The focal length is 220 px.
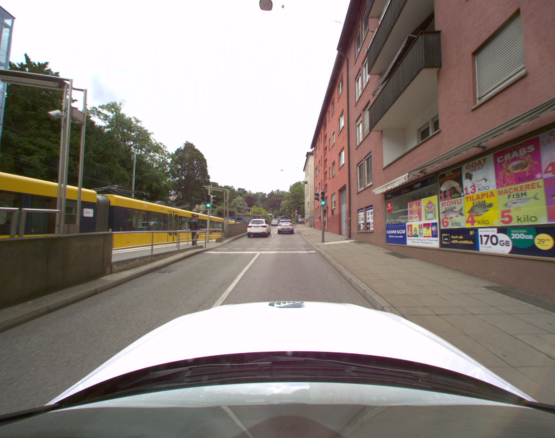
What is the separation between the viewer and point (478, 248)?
4.80 metres

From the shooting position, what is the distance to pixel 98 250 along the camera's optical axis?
5.36 meters

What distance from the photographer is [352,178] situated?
14.1m

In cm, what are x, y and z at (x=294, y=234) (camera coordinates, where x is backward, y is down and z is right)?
(-2332, 158, 185)

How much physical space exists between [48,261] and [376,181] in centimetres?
1114

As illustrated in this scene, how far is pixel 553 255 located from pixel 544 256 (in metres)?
0.12

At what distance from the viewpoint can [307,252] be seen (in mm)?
10129

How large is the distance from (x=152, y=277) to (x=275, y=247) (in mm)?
6861

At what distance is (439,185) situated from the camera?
6.08 m

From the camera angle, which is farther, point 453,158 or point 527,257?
point 453,158

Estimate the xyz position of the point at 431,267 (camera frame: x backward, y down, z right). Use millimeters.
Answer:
(-5756, 1294, 4156)

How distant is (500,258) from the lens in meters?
4.29

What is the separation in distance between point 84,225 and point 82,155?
4.58 m

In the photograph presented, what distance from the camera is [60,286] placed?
4472mm

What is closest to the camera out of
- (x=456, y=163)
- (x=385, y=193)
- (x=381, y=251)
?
(x=456, y=163)

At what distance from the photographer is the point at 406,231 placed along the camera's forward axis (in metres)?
7.72

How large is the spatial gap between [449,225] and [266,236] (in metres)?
14.7

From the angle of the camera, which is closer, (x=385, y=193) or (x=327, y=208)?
(x=385, y=193)

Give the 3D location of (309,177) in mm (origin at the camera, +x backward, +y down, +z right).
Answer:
(-38932, -7350, 5903)

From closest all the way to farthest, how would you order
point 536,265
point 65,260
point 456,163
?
1. point 536,265
2. point 65,260
3. point 456,163

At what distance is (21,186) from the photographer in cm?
654

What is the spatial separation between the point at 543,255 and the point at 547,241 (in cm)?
25

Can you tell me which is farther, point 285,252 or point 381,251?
point 285,252
